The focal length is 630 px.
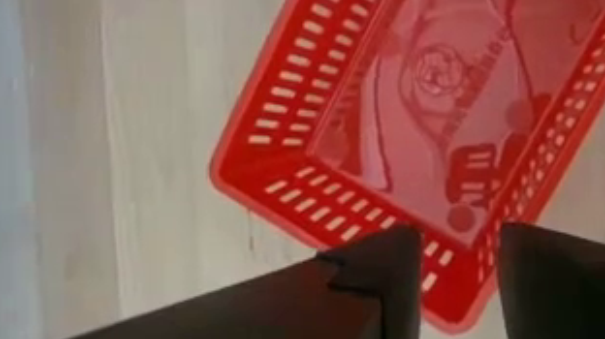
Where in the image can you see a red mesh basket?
(443, 90)

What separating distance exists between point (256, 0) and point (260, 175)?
97mm

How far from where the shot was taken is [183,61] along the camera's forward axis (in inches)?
12.85

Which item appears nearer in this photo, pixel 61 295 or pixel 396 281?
pixel 396 281

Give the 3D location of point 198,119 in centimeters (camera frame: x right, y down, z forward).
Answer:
(-5.0, -2.5, 32.3)

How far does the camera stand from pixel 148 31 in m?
0.334

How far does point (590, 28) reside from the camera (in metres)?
0.256

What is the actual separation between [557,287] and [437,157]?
0.681 feet

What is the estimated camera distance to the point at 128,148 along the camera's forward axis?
335mm

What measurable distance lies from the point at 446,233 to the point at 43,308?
21.5 cm

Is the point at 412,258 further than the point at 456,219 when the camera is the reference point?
No

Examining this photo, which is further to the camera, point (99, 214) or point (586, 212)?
point (99, 214)

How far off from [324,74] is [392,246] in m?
0.196

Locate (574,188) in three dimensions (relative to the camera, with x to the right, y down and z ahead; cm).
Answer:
(11.9, 0.9, 26.1)

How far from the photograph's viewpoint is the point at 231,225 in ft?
1.034

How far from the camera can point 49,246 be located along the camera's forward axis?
350 mm

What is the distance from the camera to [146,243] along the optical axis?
0.331m

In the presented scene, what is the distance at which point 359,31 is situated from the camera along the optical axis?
28.4cm
